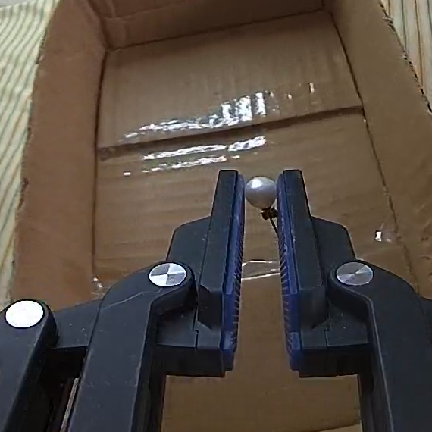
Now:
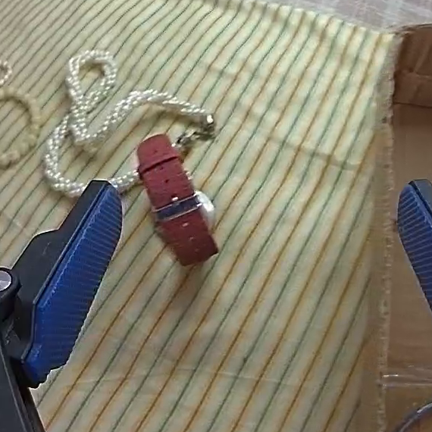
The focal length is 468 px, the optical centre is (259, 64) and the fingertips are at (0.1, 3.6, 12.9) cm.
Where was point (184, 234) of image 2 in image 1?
out of view
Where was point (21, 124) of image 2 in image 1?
out of view
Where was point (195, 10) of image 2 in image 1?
out of view
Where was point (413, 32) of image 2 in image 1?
out of view
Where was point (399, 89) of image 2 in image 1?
[108, 36]
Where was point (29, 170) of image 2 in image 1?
out of view
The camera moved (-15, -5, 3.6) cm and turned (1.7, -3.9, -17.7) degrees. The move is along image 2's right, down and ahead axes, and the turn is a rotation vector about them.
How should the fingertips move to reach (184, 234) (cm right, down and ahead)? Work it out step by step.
Match in image 1: out of view, so can't triangulate
Estimated depth ≈ 18.6 cm
Right of the camera ≈ -3.2 cm
Down from the camera ≈ 7.2 cm
Offset = (right, down, depth) - fingertips = (-3.2, 7.2, 18.6) - (0.1, 3.6, 12.9) = (-3.3, 3.6, 5.7) cm
Is that point where the fingertips would close? no
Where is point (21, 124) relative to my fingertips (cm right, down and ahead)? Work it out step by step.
Match in image 1: out of view, so can't triangulate
Estimated depth ≈ 26.7 cm
Right of the camera ≈ -15.1 cm
Down from the camera ≈ 3.8 cm
Offset = (right, down, depth) - fingertips = (-15.1, 3.8, 26.7) - (0.1, 3.6, 12.9) = (-15.2, 0.2, 13.8) cm
Is that point where the fingertips would close? no
